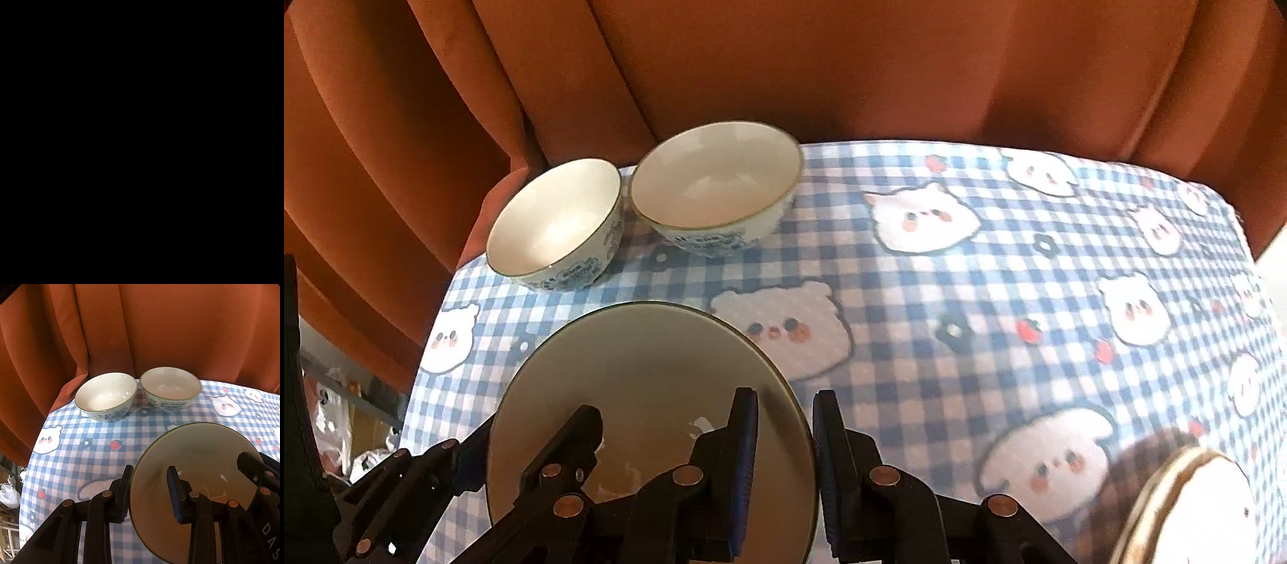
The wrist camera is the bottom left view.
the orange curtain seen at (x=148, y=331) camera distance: 27 cm
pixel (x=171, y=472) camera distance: 10 cm
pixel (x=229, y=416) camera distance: 28 cm
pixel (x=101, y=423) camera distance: 29 cm
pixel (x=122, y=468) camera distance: 22 cm
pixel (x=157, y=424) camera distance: 28 cm
